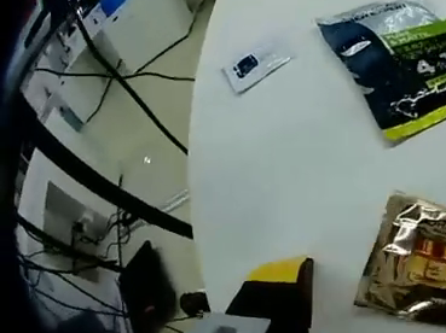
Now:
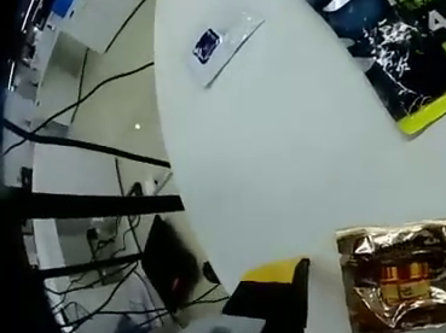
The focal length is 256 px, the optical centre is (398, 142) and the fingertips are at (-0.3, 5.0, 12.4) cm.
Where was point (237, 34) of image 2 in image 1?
[273, 61]
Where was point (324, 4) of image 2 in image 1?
[343, 50]
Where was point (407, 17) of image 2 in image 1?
[402, 63]
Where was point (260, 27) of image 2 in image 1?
[291, 60]
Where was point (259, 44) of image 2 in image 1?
[288, 72]
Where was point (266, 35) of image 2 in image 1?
[295, 67]
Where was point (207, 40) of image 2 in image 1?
[247, 62]
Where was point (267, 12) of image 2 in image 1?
[298, 51]
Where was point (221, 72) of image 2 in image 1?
[254, 86]
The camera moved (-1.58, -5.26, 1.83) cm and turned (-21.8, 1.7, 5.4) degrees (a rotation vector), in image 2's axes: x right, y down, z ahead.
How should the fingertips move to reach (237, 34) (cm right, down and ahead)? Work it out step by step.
Same point in image 1: (273, 61)
Lens distortion: too large to triangulate
Depth by eye ≈ 13.5 cm
Right of the camera ≈ -10.8 cm
Down from the camera ≈ -7.2 cm
From the fingertips = (right, down, depth) - fingertips = (-10.8, -7.2, 13.5) - (-0.3, 5.0, 12.4) = (-10.5, -12.2, 1.1) cm
If I closed now, would that point be between the fingertips? no
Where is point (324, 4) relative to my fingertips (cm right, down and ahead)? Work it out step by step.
Same point in image 1: (343, 50)
Lens distortion: too large to triangulate
Depth by eye ≈ 13.4 cm
Right of the camera ≈ -4.5 cm
Down from the camera ≈ -8.4 cm
From the fingertips = (right, down, depth) - fingertips = (-4.5, -8.4, 13.4) - (-0.3, 5.0, 12.4) = (-4.2, -13.4, 1.0) cm
If I closed now, would that point be between the fingertips? no
